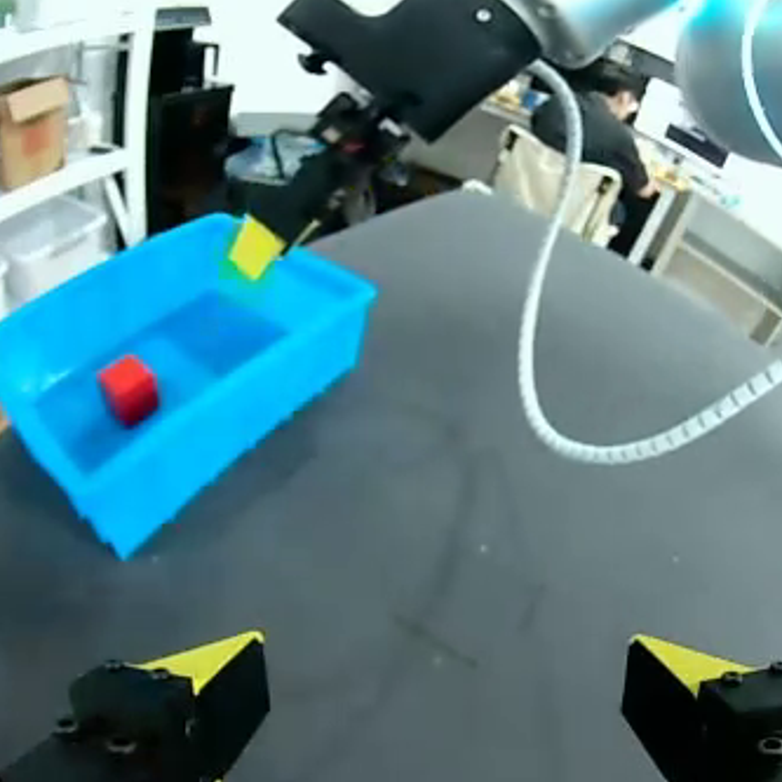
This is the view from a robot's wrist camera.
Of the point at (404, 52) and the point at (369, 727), the point at (404, 52) is higher.
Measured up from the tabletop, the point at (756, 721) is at 19 centimetres.
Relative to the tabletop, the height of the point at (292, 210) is 15 centimetres.
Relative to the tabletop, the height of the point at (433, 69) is 22 centimetres.
